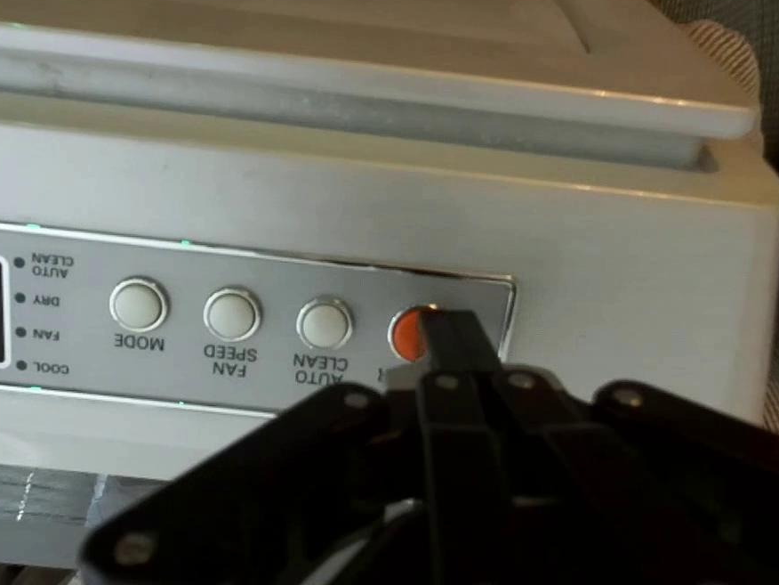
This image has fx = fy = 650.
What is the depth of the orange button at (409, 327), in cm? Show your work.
True span ~ 1.5 cm
Endpoints: (403, 359), (414, 308)
Span in the image = sqrt((414 - 403)**2 + (359 - 308)**2) = 52 px
Depth = focal length * true span / span in the image = 650 * 1.5 / 52 = 18.8 cm
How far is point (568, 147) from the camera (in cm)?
17.9
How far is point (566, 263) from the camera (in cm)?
17.7
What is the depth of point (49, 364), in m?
0.184
